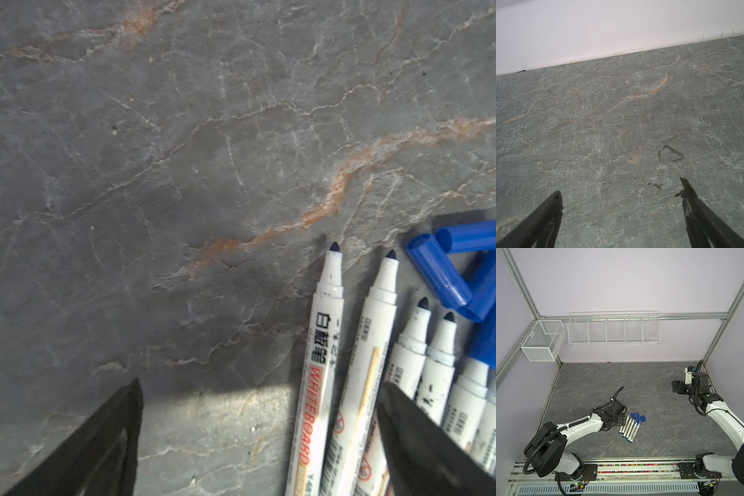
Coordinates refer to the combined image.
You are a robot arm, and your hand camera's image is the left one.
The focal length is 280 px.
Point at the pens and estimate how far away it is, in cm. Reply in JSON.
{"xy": [322, 364], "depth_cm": 12.8}
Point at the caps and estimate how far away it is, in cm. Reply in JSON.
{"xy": [485, 283], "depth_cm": 13.5}
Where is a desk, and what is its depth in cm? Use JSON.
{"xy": [65, 172], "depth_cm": 11.8}
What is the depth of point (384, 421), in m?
0.085
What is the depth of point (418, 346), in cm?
13.0
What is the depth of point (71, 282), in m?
0.119
